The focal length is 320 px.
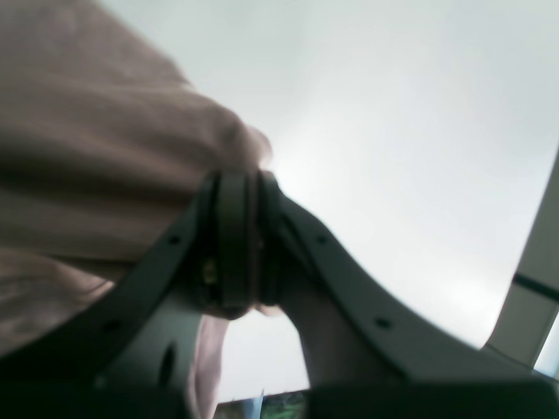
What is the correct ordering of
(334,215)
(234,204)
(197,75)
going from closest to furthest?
(234,204) → (197,75) → (334,215)

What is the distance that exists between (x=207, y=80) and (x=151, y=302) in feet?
0.494

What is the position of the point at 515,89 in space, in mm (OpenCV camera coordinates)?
(198, -101, 287)

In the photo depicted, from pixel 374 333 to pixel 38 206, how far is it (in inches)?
5.53

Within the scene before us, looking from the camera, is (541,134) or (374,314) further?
(541,134)

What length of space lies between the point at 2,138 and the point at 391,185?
242 millimetres

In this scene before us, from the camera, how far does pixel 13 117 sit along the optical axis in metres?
0.117

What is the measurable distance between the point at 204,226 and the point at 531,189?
1.200 ft

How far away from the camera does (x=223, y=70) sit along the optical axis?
7.14 inches

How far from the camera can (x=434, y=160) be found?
0.887 feet

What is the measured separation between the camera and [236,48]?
0.181 metres

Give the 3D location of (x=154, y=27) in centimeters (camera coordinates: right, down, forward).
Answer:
(-6.5, -9.5, 16.0)

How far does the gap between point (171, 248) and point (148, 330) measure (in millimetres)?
24

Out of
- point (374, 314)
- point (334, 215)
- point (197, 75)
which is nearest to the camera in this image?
point (374, 314)

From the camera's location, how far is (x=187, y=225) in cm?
8.8

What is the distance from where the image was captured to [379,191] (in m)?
0.255

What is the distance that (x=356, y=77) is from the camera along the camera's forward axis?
8.62 inches

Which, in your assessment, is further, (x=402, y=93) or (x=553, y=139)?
(x=553, y=139)

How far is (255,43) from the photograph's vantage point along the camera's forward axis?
0.607 ft

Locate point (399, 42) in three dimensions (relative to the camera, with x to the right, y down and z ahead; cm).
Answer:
(8.1, -11.4, 22.6)

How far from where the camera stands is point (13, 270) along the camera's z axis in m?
0.125

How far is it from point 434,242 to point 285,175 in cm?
16.5
